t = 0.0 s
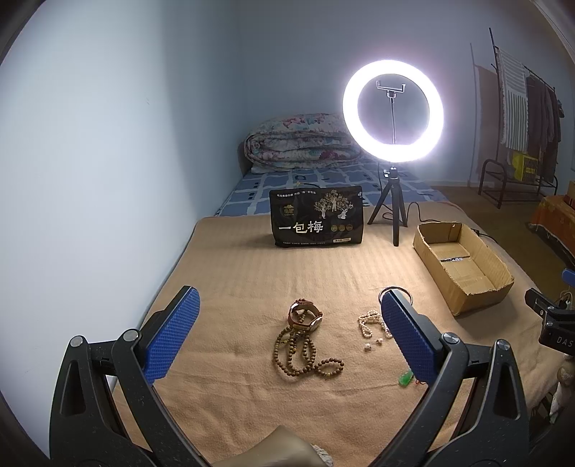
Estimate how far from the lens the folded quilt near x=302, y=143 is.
122 centimeters.
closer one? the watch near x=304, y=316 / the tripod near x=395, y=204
The watch.
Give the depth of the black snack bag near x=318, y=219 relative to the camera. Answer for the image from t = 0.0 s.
56 centimeters.
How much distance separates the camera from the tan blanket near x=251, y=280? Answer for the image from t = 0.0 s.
48 centimeters.
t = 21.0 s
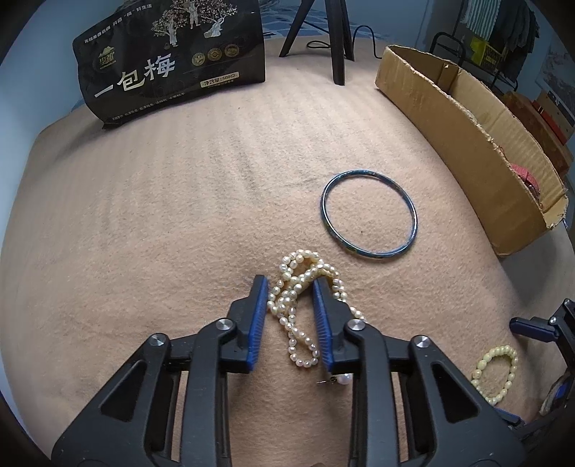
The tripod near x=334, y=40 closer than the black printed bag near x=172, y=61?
Nope.
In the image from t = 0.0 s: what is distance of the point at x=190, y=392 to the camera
25 centimeters.
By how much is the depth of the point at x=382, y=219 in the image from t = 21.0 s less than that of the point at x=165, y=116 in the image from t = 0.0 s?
36 centimeters.
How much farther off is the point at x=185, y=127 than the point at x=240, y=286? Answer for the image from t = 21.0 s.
7 centimeters.
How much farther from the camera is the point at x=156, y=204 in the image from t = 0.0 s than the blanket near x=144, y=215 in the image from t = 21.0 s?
35 centimeters.
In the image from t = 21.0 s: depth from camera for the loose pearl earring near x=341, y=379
9 centimeters.
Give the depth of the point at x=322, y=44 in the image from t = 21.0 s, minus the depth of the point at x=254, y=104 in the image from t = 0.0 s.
-120 centimeters.
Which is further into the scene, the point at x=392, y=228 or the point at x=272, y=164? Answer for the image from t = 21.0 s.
The point at x=272, y=164.
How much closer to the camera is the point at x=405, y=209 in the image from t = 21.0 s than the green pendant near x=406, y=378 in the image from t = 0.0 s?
9 centimeters.
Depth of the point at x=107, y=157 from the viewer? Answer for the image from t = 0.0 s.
31 centimeters.
